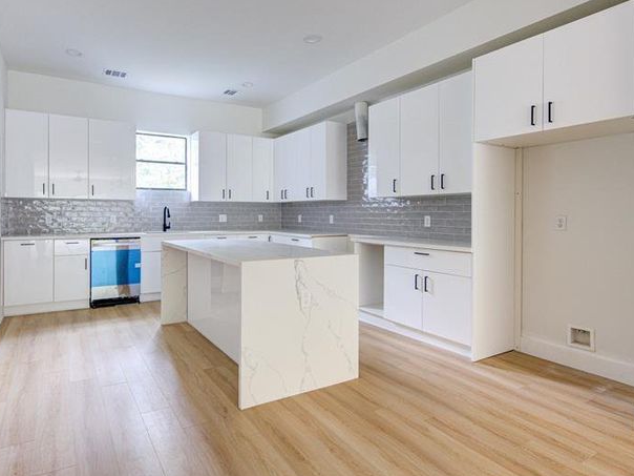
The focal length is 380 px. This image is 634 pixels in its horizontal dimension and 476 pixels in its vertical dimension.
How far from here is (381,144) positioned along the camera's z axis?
4.19 m

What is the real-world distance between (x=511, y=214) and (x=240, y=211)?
3.87 m

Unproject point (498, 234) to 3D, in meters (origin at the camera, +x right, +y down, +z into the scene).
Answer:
(1.41, -0.04, 3.37)

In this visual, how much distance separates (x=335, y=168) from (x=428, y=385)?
10.1 feet

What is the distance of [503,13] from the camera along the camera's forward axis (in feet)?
9.81

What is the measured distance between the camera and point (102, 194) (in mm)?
4434

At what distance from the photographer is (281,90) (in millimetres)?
5201

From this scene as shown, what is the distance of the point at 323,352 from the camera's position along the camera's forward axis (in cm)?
263

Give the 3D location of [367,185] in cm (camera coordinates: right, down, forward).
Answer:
(57, -66, 482)

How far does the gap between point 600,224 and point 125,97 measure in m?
5.22

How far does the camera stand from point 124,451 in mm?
1771

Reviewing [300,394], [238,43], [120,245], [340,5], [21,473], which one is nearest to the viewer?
[21,473]

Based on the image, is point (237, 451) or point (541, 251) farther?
point (541, 251)

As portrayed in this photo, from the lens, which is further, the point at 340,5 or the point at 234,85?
the point at 234,85

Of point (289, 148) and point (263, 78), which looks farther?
point (289, 148)

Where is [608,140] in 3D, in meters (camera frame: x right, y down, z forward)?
(2.00, -0.70, 3.03)

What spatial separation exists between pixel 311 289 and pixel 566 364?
6.92 ft

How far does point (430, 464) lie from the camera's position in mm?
1913

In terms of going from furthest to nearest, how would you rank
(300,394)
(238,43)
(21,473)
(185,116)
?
(185,116) → (238,43) → (300,394) → (21,473)

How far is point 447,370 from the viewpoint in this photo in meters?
3.06

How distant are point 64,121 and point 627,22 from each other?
198 inches

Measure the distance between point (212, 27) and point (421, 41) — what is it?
1895 mm

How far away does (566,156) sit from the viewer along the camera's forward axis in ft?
10.6
